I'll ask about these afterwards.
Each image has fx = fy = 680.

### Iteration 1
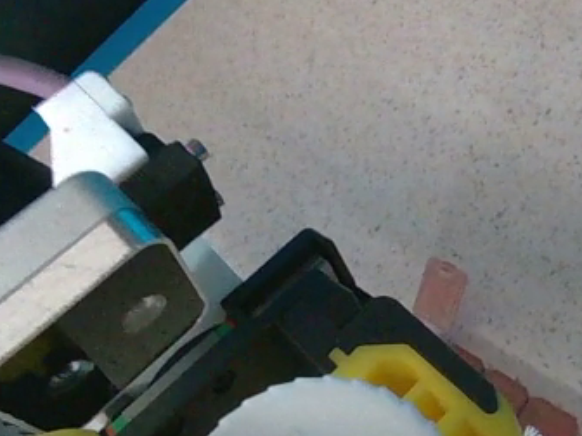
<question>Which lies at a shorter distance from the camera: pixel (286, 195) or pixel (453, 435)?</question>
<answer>pixel (453, 435)</answer>
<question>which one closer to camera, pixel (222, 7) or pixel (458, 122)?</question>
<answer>pixel (458, 122)</answer>

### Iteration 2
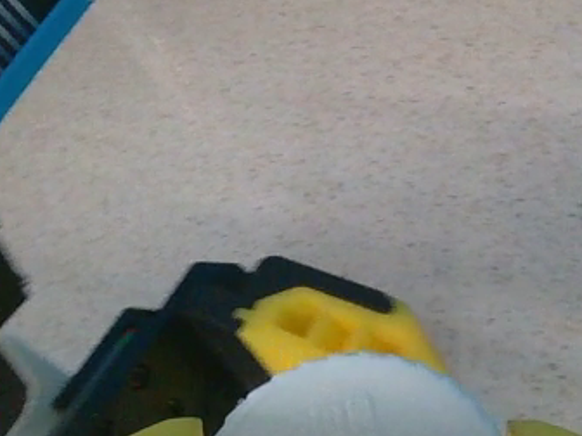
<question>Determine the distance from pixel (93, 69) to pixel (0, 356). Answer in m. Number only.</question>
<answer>0.636</answer>

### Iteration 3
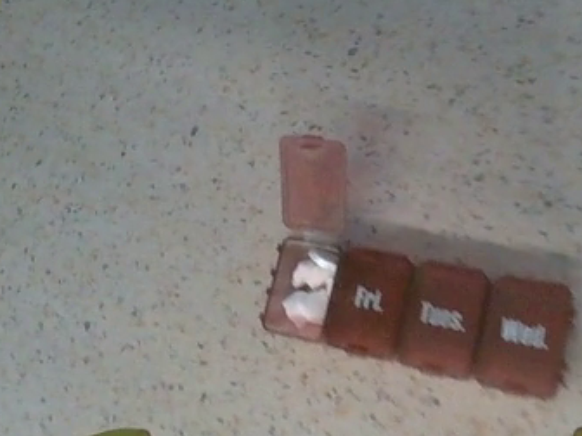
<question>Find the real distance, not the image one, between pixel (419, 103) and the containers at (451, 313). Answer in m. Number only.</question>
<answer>0.098</answer>
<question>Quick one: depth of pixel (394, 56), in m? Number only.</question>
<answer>0.298</answer>
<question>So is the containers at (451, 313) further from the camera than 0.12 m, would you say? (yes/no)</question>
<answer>Yes</answer>
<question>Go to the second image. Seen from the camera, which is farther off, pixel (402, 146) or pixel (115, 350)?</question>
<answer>pixel (402, 146)</answer>
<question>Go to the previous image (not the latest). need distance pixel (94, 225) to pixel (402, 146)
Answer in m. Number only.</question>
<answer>0.270</answer>
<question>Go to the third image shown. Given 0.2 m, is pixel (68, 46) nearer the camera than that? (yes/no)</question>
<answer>No</answer>
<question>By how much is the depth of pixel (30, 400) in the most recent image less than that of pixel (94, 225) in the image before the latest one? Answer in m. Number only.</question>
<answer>0.255</answer>
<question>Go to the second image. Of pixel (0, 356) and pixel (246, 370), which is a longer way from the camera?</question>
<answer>pixel (246, 370)</answer>
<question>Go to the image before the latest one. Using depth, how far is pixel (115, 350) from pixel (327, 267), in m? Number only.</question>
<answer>0.294</answer>
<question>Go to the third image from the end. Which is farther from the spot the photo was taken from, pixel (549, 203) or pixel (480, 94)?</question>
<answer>pixel (480, 94)</answer>
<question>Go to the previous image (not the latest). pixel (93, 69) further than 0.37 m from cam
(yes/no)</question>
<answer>Yes</answer>
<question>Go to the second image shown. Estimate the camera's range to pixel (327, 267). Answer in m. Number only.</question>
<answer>0.463</answer>
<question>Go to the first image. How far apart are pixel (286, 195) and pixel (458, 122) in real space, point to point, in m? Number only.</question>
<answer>0.141</answer>
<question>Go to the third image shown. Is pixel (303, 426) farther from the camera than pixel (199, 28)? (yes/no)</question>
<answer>No</answer>
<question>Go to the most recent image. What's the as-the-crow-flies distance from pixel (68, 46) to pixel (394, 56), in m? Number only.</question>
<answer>0.191</answer>
